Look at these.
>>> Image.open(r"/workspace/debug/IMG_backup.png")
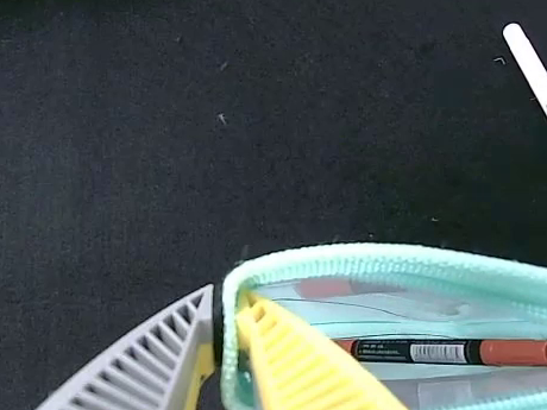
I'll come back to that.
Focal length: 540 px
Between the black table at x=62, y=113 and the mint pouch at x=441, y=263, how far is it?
25.3 centimetres
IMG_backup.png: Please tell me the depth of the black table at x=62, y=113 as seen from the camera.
31.5 centimetres
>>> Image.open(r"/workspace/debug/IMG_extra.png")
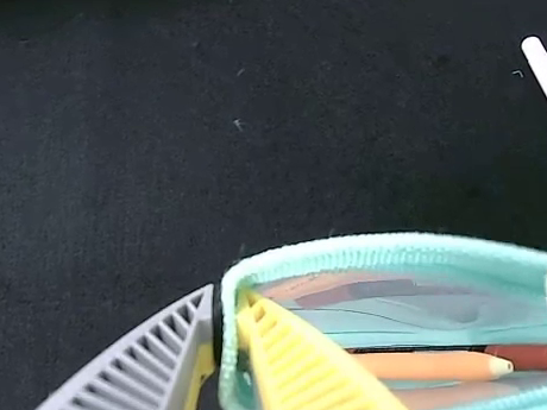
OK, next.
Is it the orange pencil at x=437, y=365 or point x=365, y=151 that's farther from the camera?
Point x=365, y=151
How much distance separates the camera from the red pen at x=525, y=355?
15.0 centimetres
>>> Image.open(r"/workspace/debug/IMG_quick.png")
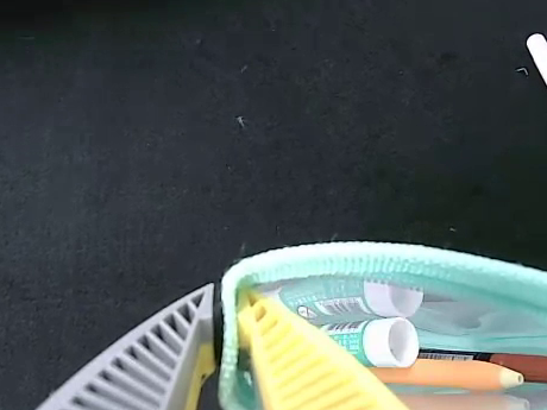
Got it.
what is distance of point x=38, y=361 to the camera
27.6 centimetres
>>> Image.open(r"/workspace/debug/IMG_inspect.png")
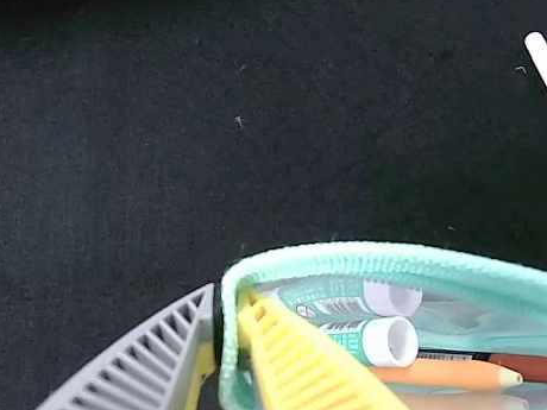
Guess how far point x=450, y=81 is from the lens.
31.0 centimetres
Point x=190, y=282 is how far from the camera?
28.5 centimetres
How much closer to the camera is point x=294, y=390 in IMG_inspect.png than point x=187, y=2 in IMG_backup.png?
23.3 centimetres
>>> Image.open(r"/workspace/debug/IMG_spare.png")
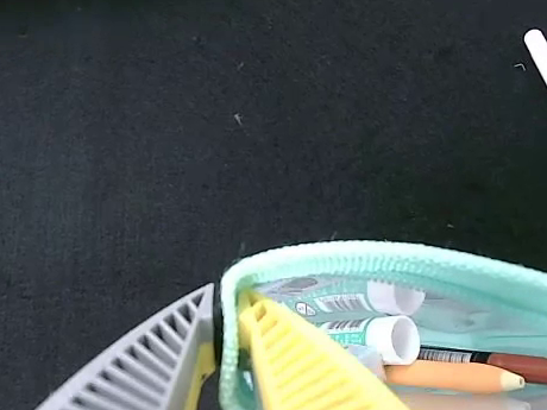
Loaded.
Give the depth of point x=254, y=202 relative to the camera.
29.4 centimetres
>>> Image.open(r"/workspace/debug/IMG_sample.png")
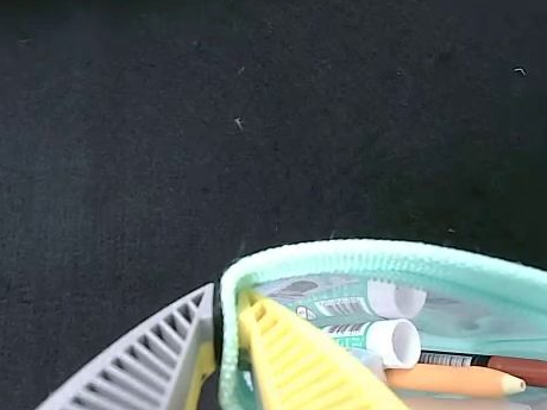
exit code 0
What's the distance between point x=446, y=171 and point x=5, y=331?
25.2 centimetres
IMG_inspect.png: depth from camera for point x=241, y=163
29.8 centimetres
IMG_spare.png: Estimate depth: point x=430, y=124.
30.4 centimetres
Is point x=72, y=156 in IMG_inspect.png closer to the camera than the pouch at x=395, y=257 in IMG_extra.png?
Nope
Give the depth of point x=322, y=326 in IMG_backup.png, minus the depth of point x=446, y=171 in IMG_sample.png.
-13.8 centimetres
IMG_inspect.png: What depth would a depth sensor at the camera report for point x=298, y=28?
31.3 centimetres
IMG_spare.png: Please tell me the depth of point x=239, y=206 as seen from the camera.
29.3 centimetres
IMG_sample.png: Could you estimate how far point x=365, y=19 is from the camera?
31.5 centimetres
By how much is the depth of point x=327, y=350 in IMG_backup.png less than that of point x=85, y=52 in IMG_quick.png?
20.0 centimetres
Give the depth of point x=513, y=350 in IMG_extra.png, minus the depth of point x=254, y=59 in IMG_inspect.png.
-15.8 centimetres
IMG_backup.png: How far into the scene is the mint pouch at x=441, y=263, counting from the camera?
13.7 centimetres
